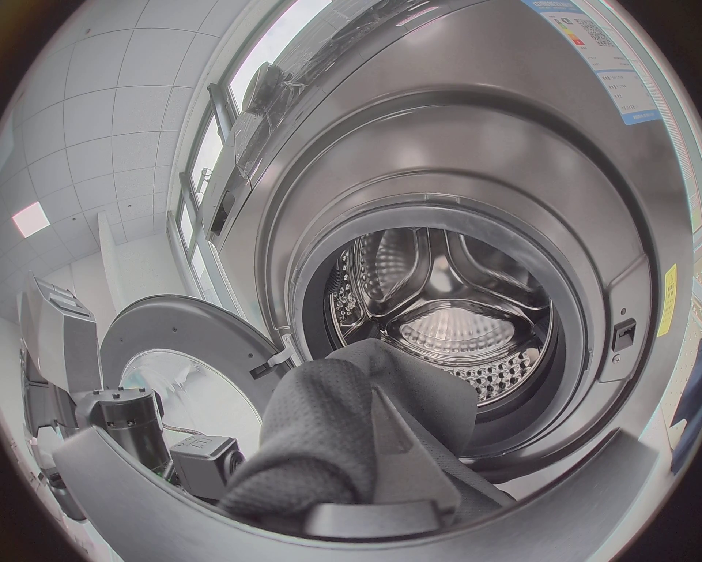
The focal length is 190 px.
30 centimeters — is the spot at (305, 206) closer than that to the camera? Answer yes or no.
Yes
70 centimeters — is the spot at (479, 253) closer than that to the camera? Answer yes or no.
Yes
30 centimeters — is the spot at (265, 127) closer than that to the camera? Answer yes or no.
Yes
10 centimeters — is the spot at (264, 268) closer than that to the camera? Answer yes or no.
No
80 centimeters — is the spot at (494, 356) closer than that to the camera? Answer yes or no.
Yes
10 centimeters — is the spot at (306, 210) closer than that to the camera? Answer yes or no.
No
